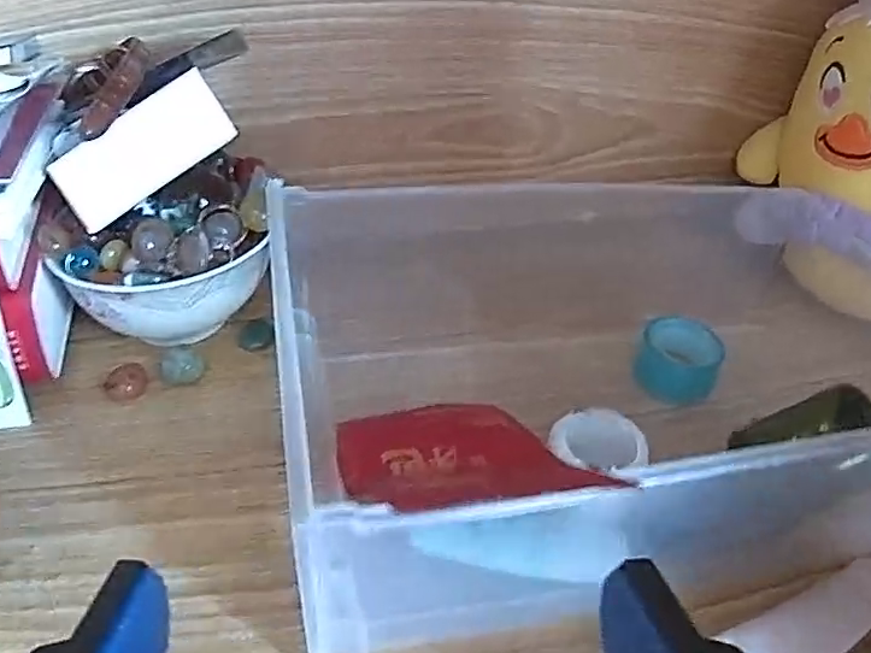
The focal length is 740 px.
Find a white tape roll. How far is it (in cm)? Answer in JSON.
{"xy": [598, 440], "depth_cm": 25.0}
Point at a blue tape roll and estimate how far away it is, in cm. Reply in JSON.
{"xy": [678, 358], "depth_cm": 30.7}
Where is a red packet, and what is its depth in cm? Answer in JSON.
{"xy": [435, 452], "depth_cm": 20.5}
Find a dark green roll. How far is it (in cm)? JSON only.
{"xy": [808, 416], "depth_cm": 23.6}
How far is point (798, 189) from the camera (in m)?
0.314
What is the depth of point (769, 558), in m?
0.233
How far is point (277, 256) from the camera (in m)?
0.240
